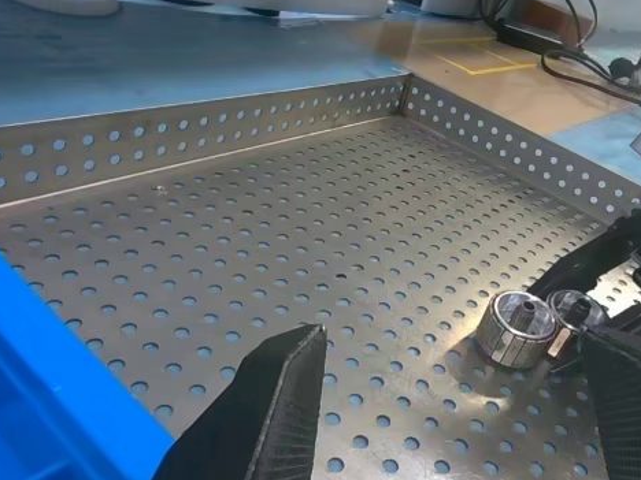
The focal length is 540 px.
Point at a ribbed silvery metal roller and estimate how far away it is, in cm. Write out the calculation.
Position in the image: (517, 328)
Endpoints: (500, 362), (533, 295)
Size in pixels = sqrt((533 - 500)**2 + (362 - 295)**2) = 75 px
Actual size ~ 3.7 cm
Depth = focal length * actual size / size in pixels = 540 * 3.7 / 75 = 26.6 cm
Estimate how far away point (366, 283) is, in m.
0.281
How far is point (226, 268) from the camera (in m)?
0.260
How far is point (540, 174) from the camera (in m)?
0.443
